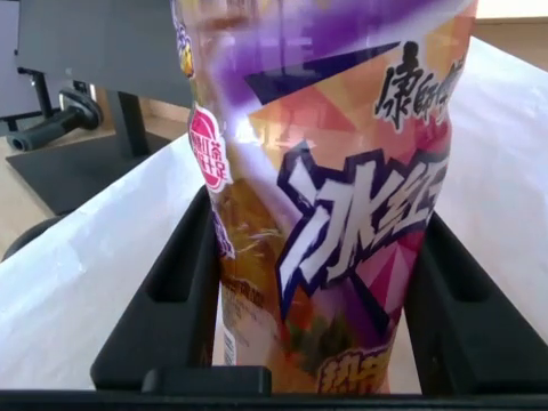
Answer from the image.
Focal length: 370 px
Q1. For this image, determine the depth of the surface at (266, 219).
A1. In this image, the depth of the surface at (266, 219) is roughly 7.7 cm.

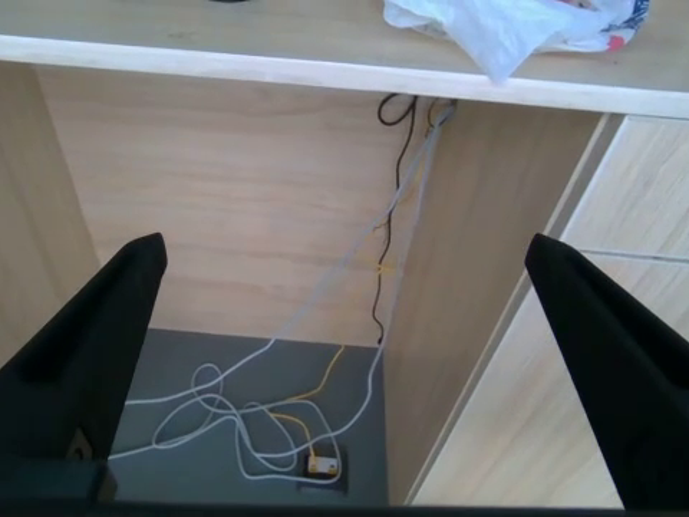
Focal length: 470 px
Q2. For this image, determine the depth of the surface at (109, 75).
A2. In this image, the depth of the surface at (109, 75) is roughly 85.8 cm.

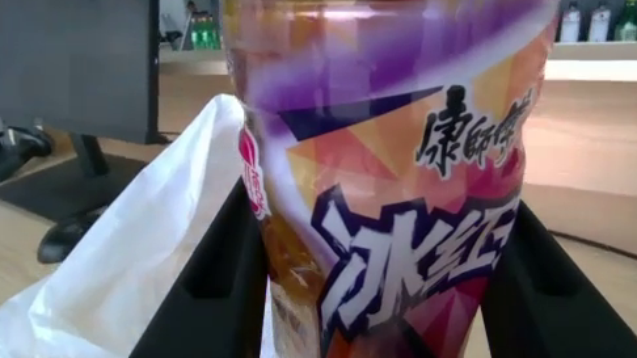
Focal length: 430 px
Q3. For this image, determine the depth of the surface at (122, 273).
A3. In this image, the depth of the surface at (122, 273) is roughly 37.0 cm.

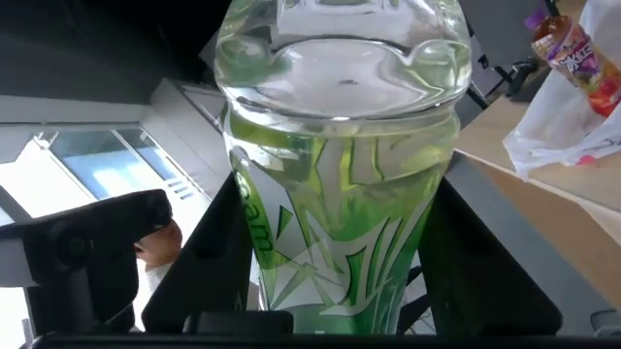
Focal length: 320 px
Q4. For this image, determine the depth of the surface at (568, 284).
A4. In this image, the depth of the surface at (568, 284) is roughly 160.0 cm.

